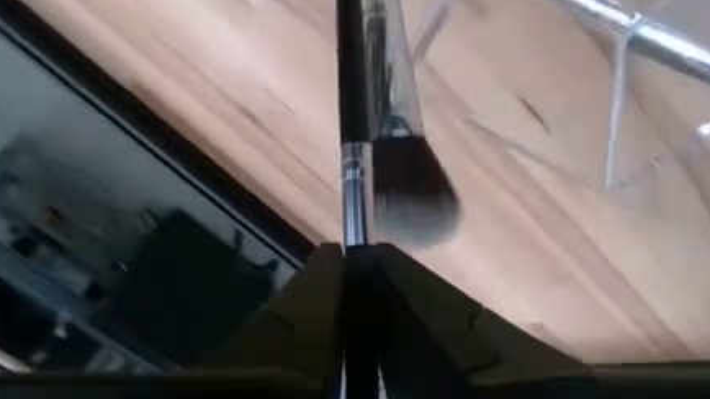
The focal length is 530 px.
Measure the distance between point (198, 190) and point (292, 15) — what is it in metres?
0.161

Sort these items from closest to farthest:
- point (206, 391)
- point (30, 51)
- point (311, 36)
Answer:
1. point (206, 391)
2. point (311, 36)
3. point (30, 51)

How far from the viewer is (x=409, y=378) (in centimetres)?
8.2

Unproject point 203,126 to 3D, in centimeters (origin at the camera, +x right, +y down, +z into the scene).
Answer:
(-9.8, -4.7, 33.3)

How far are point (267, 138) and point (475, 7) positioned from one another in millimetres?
153

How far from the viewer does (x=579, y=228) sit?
28.4 centimetres

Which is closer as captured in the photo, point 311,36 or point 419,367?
point 419,367

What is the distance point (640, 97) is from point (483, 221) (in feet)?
0.370

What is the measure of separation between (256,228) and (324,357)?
0.319 m

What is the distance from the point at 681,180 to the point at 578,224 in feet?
0.180

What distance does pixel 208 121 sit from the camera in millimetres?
328

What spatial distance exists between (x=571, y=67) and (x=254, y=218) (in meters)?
0.231

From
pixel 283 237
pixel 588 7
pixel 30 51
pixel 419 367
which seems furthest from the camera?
pixel 283 237

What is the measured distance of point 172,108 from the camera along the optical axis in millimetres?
331

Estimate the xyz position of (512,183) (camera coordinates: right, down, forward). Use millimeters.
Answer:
(79, -8, 277)

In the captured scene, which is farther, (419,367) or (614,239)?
(614,239)

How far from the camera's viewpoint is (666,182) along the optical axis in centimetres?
24.3

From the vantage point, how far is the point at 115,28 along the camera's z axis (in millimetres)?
291

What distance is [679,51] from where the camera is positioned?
197 millimetres

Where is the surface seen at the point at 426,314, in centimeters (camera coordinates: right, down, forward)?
(1.0, 1.6, 7.6)

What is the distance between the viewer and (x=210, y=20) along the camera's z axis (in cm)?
26.2

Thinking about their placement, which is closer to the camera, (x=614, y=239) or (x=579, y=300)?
(x=614, y=239)

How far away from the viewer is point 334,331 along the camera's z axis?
0.229ft
